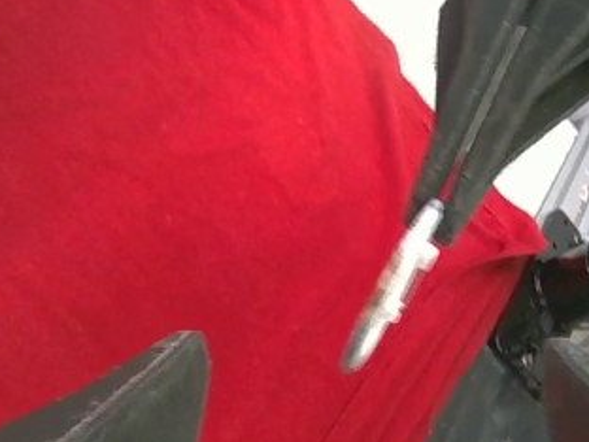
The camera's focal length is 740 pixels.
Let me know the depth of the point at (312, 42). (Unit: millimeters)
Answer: About 571 millimeters.
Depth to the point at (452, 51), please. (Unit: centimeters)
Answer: The depth is 18.7 centimeters.
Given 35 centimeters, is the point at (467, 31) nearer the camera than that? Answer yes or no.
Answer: yes
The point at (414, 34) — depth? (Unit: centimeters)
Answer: Roughly 66.8 centimeters from the viewpoint.
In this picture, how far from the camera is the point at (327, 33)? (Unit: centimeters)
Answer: Roughly 58.6 centimeters.
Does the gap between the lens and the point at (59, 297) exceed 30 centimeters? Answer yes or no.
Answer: yes
